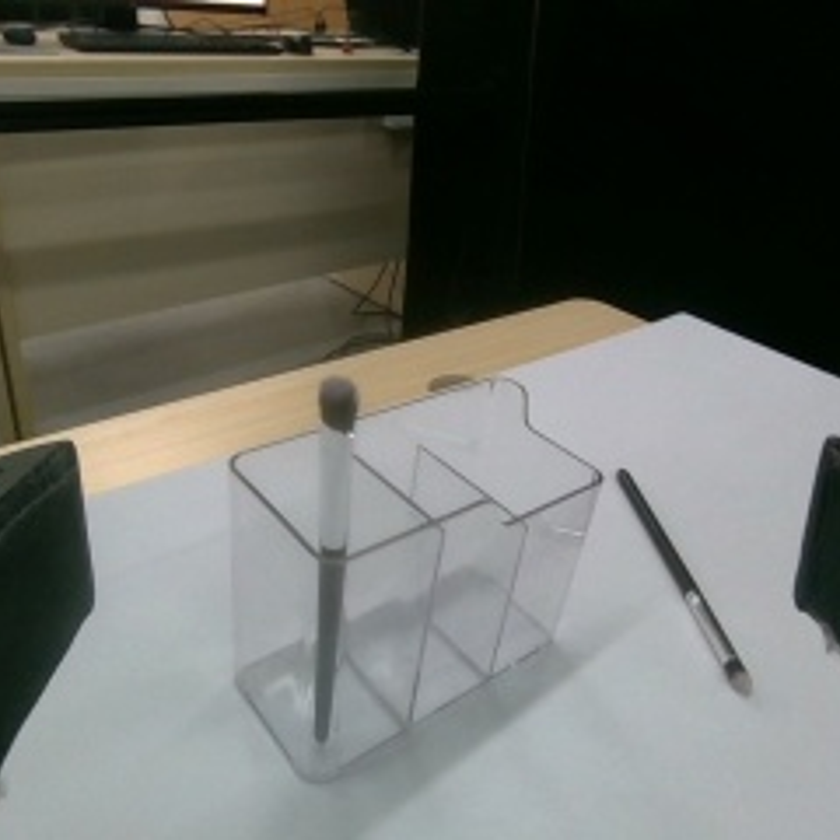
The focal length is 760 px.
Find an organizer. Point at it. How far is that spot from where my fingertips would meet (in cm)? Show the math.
Where the fingertips would meet: pixel (430, 470), depth ≈ 11.4 cm
Organizer: pixel (432, 610), depth ≈ 24.6 cm
Ahead = object depth - fingertip depth = 24.6 - 11.4 = 13.2 cm
Right of the fingertips ≈ 1.2 cm
Down from the fingertips ≈ 5.4 cm
Distance = √(ahead² + right² + down²) = √(13.2² + 1.2² + 5.4²) = 14.3 cm
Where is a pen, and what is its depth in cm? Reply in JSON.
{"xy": [726, 656], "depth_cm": 32.0}
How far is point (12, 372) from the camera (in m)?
1.461
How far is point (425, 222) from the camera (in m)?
1.442
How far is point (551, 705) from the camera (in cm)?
29.6
